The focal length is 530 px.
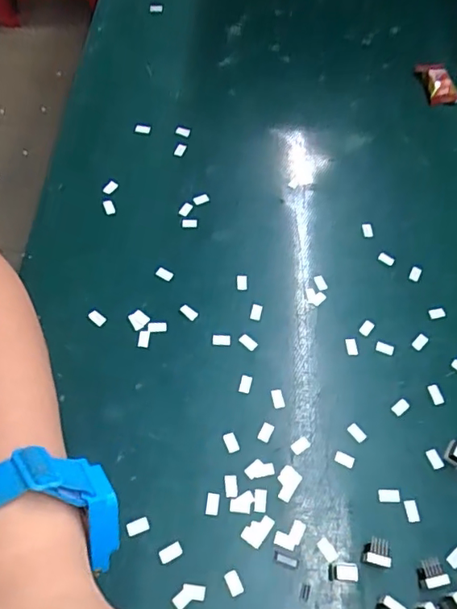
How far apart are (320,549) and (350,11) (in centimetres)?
43.1

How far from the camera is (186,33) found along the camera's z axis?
1.598 ft

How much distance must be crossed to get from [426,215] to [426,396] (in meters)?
0.157

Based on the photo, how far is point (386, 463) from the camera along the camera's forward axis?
0.318 meters

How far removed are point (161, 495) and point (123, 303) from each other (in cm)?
12.2

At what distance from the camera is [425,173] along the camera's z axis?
0.445 m

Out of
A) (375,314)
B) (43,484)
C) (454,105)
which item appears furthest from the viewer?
(454,105)

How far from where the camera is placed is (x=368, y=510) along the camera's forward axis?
0.996ft

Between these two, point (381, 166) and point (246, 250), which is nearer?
point (246, 250)

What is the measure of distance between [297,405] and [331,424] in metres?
0.023

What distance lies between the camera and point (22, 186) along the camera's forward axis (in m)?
1.288

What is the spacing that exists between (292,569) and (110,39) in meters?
0.545

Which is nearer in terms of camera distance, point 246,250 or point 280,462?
point 280,462

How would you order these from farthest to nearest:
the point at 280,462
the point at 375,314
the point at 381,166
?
the point at 381,166
the point at 375,314
the point at 280,462

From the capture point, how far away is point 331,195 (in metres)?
0.422

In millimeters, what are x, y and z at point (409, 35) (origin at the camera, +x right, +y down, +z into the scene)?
(199, -296, 586)

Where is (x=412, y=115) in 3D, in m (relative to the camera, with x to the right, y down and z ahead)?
(0.167, -0.172, 0.486)

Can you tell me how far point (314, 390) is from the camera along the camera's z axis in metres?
0.337

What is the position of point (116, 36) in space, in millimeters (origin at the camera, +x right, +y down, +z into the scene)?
(-120, -287, 565)

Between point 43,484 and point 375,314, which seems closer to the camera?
point 43,484

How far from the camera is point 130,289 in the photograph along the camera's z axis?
1.174ft

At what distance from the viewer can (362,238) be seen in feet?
1.321

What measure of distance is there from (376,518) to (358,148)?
0.295 metres
